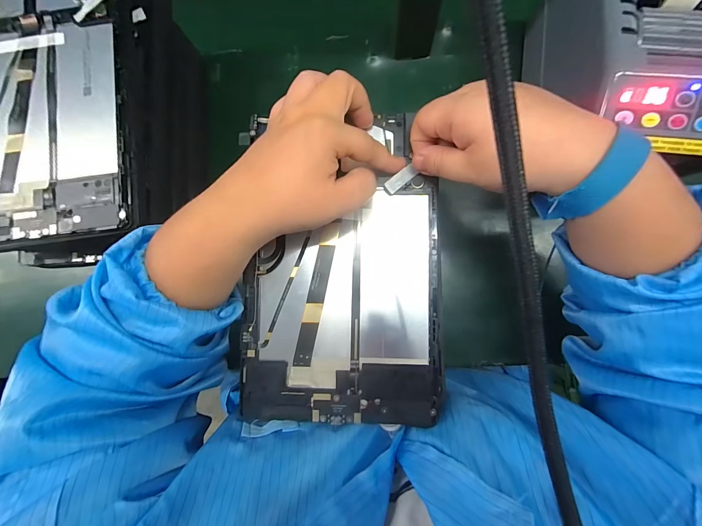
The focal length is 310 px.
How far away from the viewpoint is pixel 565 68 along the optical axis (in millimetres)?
256

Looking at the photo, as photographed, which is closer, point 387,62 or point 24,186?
point 24,186

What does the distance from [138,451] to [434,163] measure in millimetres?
266

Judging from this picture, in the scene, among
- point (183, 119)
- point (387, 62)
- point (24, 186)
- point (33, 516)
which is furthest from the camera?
point (387, 62)

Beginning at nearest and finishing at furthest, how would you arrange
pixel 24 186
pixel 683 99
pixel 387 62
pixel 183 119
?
pixel 683 99
pixel 24 186
pixel 183 119
pixel 387 62

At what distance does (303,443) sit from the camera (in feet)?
0.685

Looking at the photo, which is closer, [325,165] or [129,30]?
[325,165]

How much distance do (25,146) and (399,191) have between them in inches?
11.81

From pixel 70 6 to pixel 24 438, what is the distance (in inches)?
12.86

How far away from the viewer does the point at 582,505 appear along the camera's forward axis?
0.169m

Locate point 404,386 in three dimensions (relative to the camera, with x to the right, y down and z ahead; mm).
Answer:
(40, 92, 228)

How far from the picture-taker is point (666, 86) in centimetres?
20.2

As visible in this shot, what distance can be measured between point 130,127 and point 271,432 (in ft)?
0.865

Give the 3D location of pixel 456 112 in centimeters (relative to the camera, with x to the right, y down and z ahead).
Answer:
(6.4, -9.1, 18.6)

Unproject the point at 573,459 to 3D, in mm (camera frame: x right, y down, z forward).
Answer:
(148, 131, 205)

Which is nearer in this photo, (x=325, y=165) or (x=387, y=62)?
(x=325, y=165)

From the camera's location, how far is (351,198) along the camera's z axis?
194mm

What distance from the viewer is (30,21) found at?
0.257 m

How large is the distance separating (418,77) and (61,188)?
0.359 m

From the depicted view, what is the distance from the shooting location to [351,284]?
237 mm

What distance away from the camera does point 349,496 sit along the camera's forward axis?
179mm

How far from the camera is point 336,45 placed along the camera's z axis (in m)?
0.370

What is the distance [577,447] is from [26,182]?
17.89 inches
